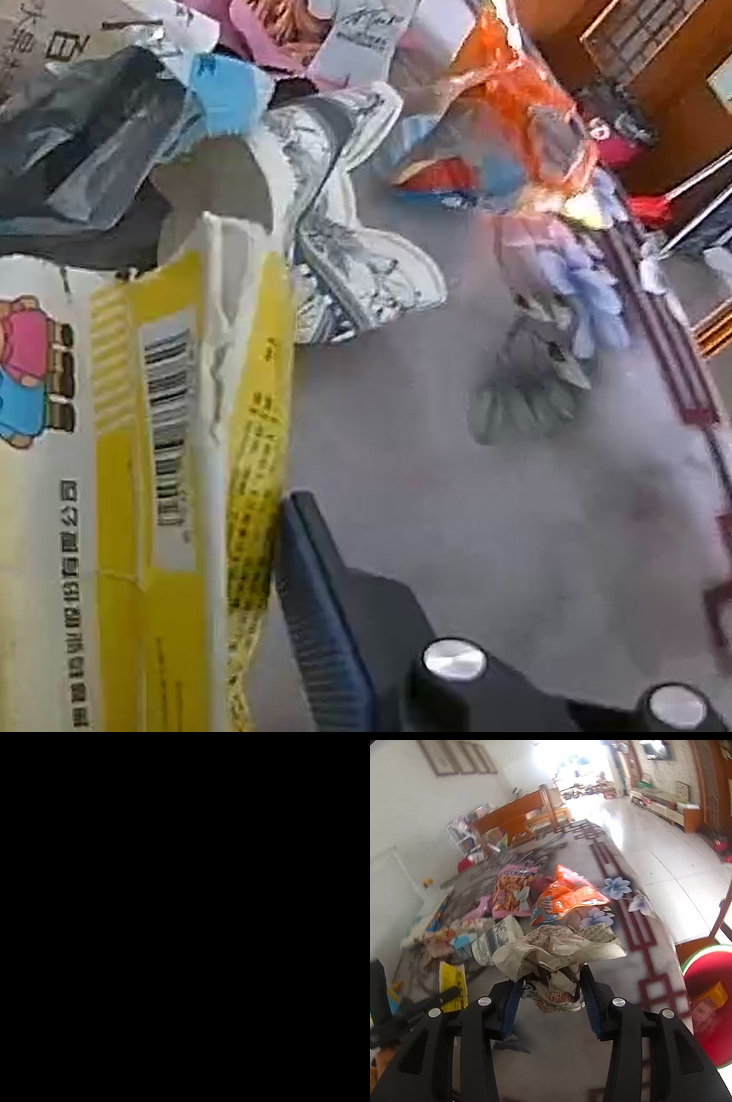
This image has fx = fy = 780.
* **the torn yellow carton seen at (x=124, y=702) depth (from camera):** 0.097 metres
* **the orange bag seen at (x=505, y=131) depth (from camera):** 0.271 metres
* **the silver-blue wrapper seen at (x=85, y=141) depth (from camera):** 0.146 metres
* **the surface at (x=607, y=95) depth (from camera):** 2.279 metres
